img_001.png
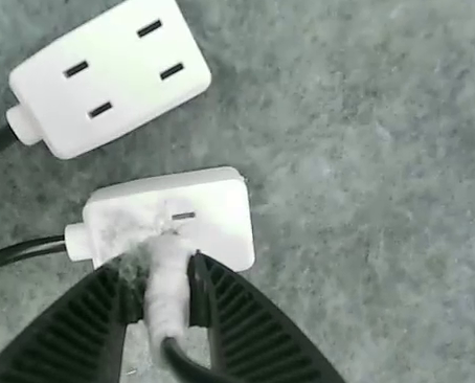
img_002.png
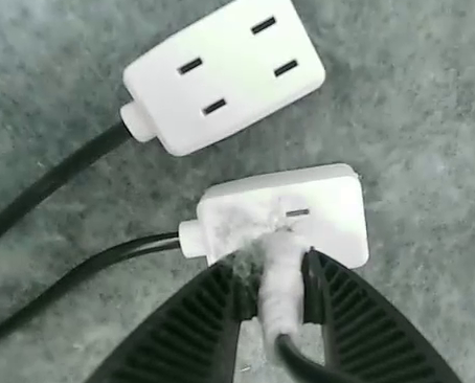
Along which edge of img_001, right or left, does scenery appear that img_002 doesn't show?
right
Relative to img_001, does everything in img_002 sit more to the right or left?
right
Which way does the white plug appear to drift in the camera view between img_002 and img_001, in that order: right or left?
left
